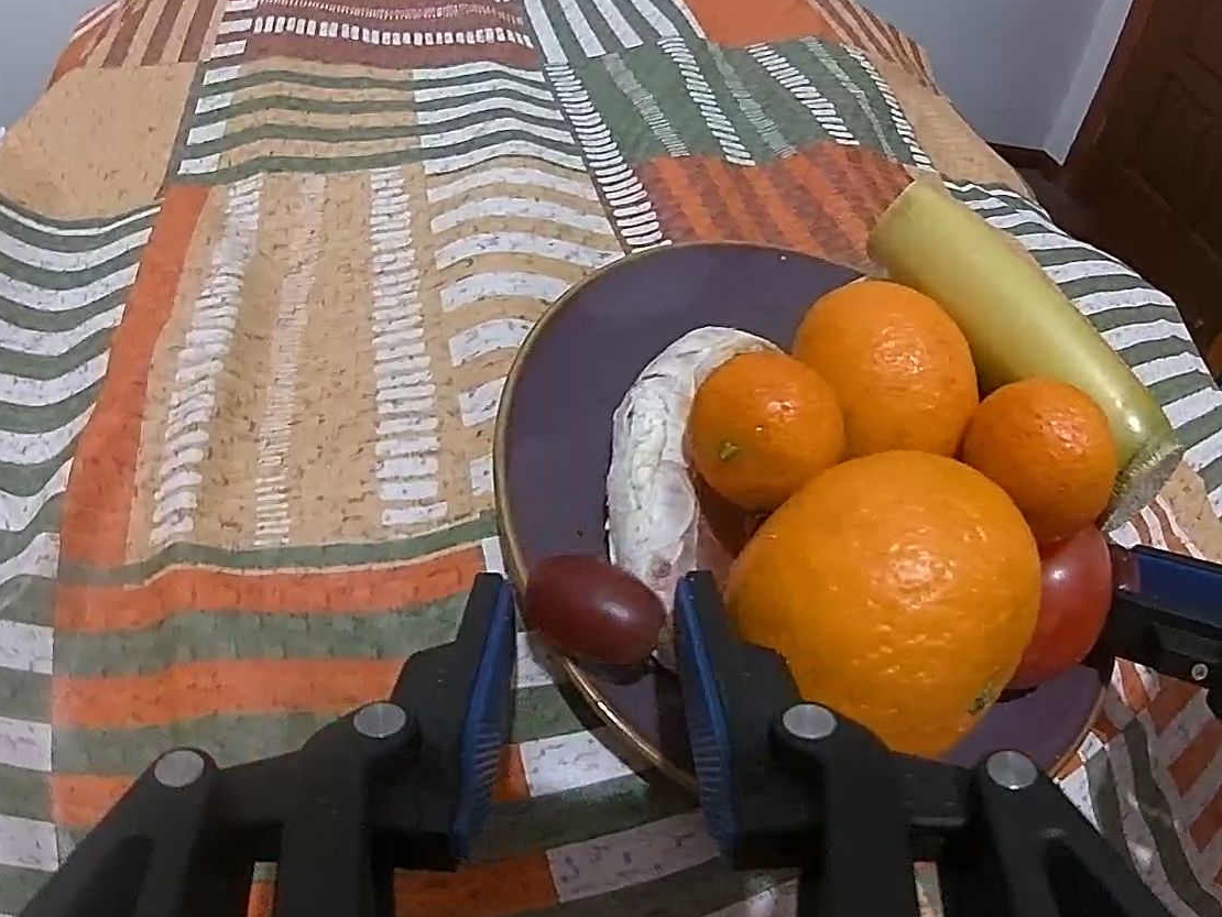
When passing the tomato at <1064, 615> over to the dark red grape at <593, 623>, does the object travel leftward in the photo?
yes

To give the tomato at <1064, 615> more sideways clearance from the dark red grape at <593, 623>, which way should the tomato at <1064, 615> be slid in the image, right or left?
right

